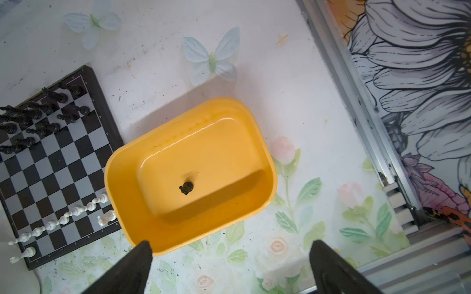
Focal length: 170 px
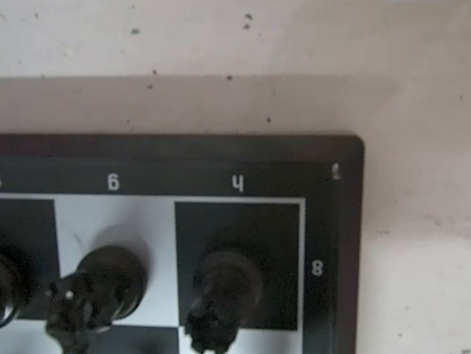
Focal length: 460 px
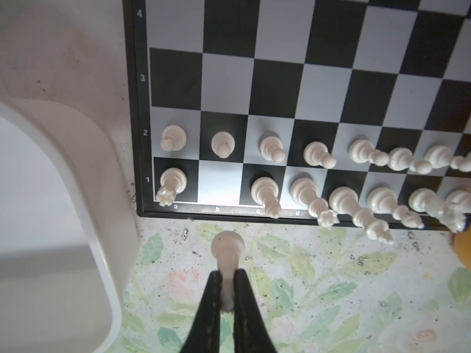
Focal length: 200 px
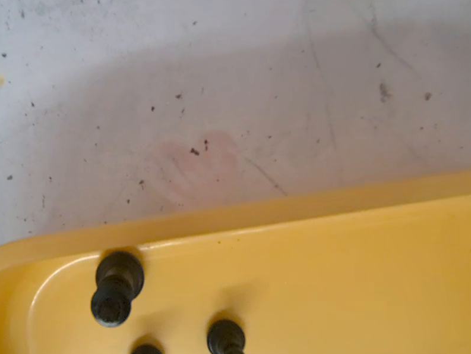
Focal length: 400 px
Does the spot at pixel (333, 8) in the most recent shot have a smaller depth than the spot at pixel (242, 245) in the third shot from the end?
no
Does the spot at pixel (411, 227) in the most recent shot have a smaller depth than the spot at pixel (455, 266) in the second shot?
no
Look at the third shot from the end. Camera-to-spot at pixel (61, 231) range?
roughly 12.1 cm
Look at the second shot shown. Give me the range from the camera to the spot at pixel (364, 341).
roughly 13.0 cm
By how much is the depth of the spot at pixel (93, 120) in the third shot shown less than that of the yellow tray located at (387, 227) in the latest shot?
3.8 cm
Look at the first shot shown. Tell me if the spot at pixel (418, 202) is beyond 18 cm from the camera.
yes
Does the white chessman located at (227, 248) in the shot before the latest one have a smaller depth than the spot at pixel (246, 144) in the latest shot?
yes
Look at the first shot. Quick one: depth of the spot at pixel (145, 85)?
roughly 30.9 cm
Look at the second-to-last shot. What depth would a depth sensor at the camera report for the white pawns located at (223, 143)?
roughly 12.9 cm
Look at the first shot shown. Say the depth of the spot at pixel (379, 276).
roughly 28.2 cm
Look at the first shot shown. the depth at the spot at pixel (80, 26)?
roughly 31.8 cm
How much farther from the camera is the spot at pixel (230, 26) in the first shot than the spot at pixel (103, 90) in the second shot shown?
15.7 cm
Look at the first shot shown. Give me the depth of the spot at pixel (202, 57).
roughly 29.6 cm
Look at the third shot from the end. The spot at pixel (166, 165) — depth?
roughly 11.6 cm
